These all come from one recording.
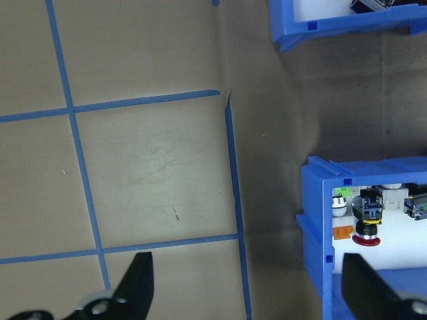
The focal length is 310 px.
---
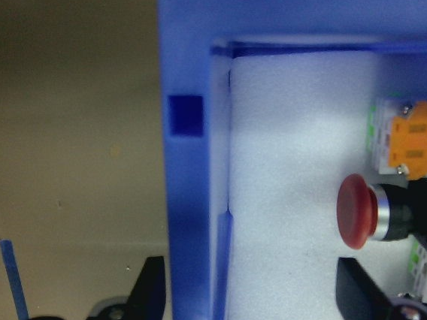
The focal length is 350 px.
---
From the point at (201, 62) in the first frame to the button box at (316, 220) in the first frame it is 26.0cm.
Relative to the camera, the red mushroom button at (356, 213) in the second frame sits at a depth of 17.0cm.
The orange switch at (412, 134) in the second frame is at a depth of 15.9cm.
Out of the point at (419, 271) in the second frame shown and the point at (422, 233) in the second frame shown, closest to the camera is the point at (422, 233) in the second frame shown.
